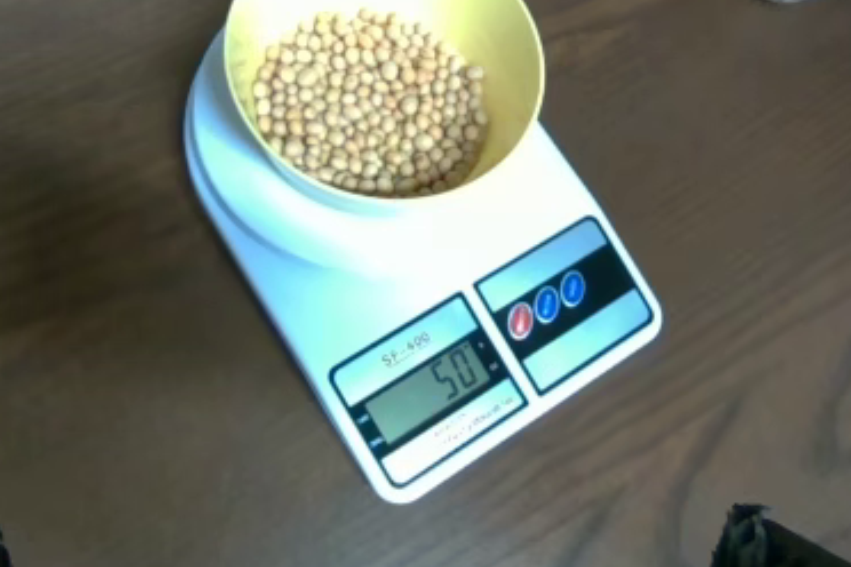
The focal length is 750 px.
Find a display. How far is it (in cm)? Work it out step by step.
Pixel: (447, 376)
Edges: (375, 425), (479, 358)
Apparent span = sqrt((479 - 375)^2 + (425 - 358)^2) = 124 px
Actual span ≈ 5.2 cm
Depth = focal length * actual span / apparent span = 750 * 5.2 / 124 = 31.5 cm
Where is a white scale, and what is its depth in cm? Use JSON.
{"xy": [454, 309], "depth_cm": 31.3}
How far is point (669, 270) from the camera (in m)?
0.356
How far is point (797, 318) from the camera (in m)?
0.357
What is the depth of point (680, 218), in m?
0.365
